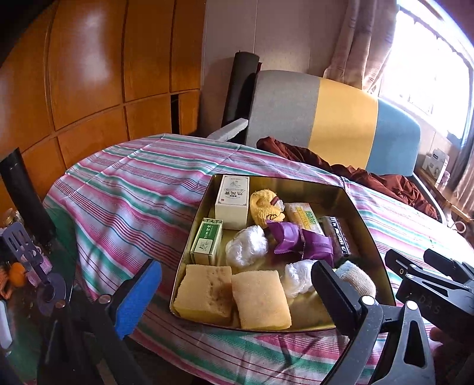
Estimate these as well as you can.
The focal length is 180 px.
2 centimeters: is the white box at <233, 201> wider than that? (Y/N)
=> Y
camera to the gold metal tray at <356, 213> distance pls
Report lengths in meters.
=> 0.282 meters
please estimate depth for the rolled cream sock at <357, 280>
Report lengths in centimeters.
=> 17.8 centimeters
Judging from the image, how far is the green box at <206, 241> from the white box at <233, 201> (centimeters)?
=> 7.8 centimeters
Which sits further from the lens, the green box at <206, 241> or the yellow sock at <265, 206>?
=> The yellow sock
